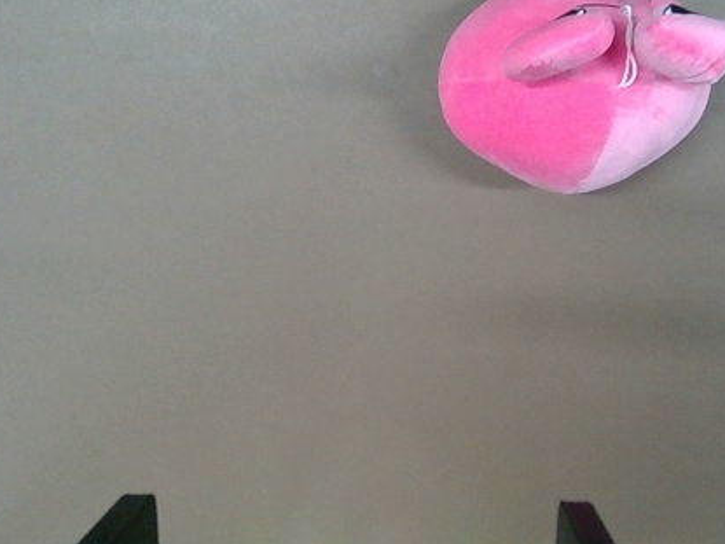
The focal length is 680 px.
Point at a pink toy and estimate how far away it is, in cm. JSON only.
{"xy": [579, 98], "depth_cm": 40.2}
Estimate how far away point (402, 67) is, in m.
0.539
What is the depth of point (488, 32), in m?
0.430
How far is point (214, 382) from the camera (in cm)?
63.9
